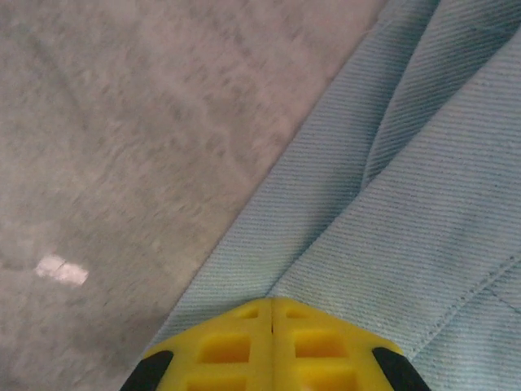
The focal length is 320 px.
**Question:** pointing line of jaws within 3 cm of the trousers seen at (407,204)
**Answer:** no

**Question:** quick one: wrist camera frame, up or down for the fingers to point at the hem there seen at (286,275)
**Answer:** up

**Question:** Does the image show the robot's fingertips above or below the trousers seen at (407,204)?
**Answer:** below

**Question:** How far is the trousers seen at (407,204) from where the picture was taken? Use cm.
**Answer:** approximately 8.1 cm

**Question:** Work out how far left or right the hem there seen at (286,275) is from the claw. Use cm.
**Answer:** right: 0.5 cm

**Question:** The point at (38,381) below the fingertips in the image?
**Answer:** yes

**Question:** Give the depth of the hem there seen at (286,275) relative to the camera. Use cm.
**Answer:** approximately 8.7 cm

